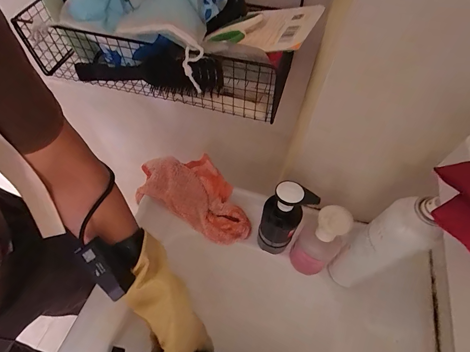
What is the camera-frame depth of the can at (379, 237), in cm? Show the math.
Opposite edges: (328, 267), (433, 218)
Real size across the line of sight: about 13.9 cm
Size in the image = sqrt((433 - 328)^2 + (267 - 218)^2) = 116 px
Focal length: about 290 px
Depth = focal length * real size / size in the image = 290 * 13.9 / 116 = 34.8 cm
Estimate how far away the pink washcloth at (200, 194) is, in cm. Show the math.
Opposite edges: (141, 168), (250, 223)
Real size across the line of sight: about 21.6 cm
Size in the image = sqrt((250 - 141)^2 + (223 - 168)^2) = 122 px
Depth = focal length * real size / size in the image = 290 * 21.6 / 122 = 51.3 cm
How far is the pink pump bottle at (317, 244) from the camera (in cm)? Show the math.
Opposite edges: (341, 206), (299, 272)
Real size across the line of sight: about 11.1 cm
Size in the image = sqrt((341 - 299)^2 + (272 - 206)^2) = 78 px
Depth = focal length * real size / size in the image = 290 * 11.1 / 78 = 41.3 cm
